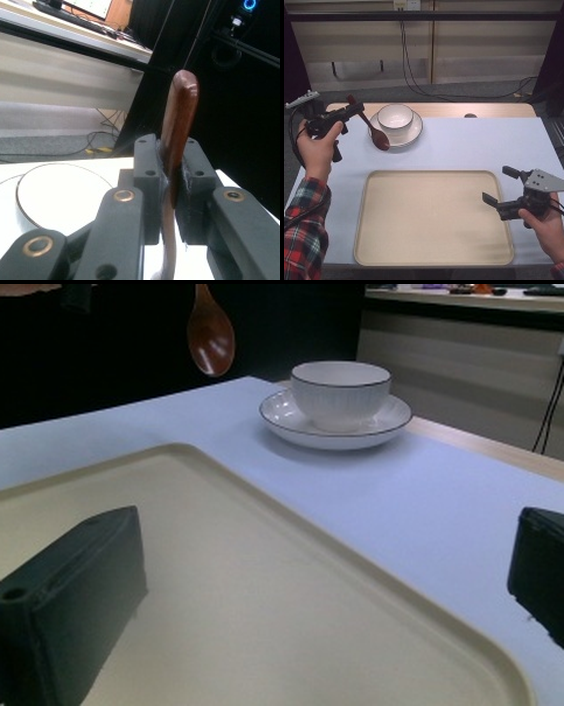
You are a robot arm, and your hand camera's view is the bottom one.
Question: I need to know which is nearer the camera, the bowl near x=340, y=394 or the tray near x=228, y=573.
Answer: The tray

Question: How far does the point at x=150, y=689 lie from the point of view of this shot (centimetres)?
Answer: 19.2 cm

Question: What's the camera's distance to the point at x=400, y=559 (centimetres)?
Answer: 27.1 cm

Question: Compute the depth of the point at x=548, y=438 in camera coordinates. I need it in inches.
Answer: 49.9 in

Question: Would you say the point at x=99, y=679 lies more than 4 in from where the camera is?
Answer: Yes

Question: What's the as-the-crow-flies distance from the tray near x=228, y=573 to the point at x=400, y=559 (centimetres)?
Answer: 12.2 cm

